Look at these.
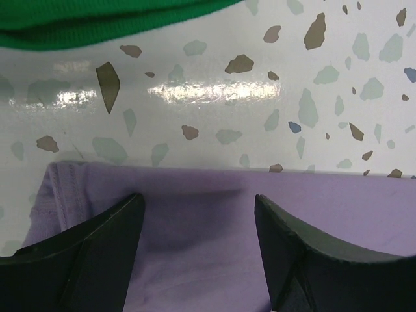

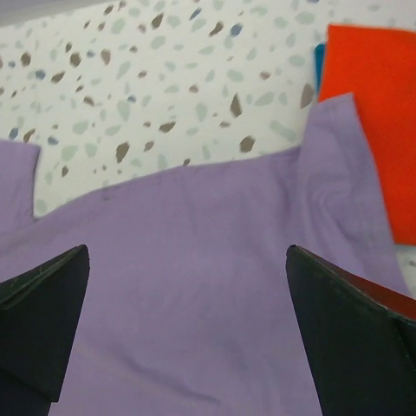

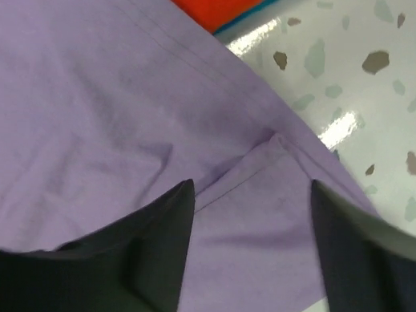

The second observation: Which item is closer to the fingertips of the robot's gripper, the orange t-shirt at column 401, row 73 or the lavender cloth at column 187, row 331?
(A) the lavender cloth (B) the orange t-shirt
A
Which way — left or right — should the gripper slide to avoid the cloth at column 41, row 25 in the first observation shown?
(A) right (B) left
A
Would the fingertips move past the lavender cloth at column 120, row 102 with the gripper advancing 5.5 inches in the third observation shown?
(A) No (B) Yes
B
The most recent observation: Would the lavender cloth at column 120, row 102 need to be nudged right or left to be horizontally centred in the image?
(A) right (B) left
A
